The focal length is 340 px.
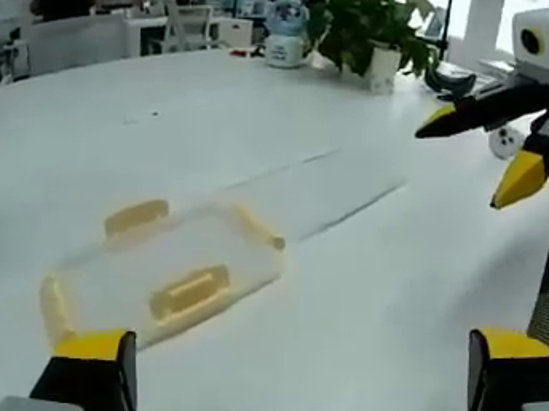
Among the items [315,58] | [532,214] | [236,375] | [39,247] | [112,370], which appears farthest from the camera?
[315,58]

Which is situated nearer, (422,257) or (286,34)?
(422,257)

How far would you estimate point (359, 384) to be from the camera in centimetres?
18.7

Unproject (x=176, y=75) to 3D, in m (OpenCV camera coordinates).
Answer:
(-0.259, -0.325, 0.796)

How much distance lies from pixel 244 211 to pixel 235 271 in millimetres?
77

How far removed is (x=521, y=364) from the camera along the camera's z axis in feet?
0.229

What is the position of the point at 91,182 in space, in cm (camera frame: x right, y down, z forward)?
(-21.5, -2.3, 35.5)

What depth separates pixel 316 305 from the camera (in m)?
0.243

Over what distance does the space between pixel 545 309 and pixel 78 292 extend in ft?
1.443

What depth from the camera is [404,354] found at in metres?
0.205

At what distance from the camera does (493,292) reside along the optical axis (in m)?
0.251

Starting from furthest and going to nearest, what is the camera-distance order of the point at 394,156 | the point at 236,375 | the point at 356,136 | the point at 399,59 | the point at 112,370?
the point at 399,59 → the point at 356,136 → the point at 394,156 → the point at 236,375 → the point at 112,370

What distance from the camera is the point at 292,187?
0.382m

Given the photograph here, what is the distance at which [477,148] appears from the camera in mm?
542

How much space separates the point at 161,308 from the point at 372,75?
30.17 inches

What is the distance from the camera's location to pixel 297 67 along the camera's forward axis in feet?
3.213

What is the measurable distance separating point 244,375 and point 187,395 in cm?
3.9

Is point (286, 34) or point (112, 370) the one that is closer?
point (112, 370)

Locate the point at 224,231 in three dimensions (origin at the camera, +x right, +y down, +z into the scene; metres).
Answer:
(-0.046, 0.024, 0.304)

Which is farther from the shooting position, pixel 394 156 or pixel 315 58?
pixel 315 58

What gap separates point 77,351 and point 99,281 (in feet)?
0.586

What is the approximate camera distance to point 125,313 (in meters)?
0.220

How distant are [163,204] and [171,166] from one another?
0.423 feet
